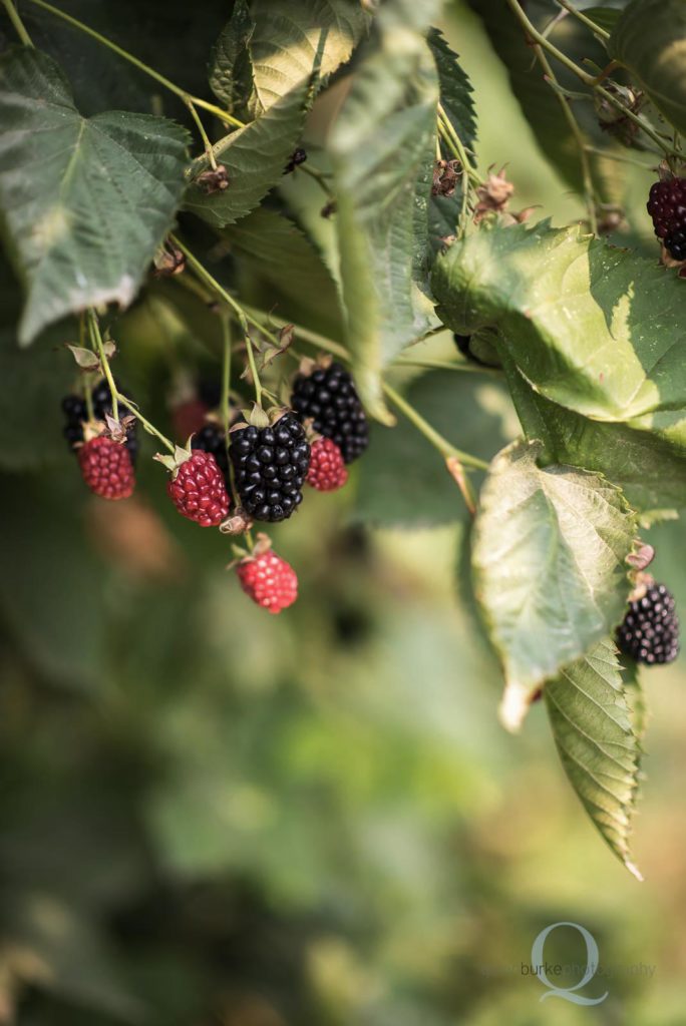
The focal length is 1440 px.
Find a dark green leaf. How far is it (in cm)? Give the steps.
Location: (547, 567)
Opposite edges: (516, 727), (541, 444)
Size in the image = sqrt((541 - 516)**2 + (727 - 444)**2) = 284 px
Physical size ~ 6.9 cm
Distance = focal length * physical size / size in the image = 1440 * 6.9 / 284 = 35.0 cm
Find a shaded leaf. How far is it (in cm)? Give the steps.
Location: (386, 204)
Opposite edges: (377, 417), (395, 26)
Size in the image = sqrt((395 - 377)**2 + (417 - 26)**2) = 391 px
Physical size ~ 8.3 cm
Distance = focal length * physical size / size in the image = 1440 * 8.3 / 391 = 30.6 cm
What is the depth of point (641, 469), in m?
0.374
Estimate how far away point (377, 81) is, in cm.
29.3
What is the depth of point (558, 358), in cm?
34.8
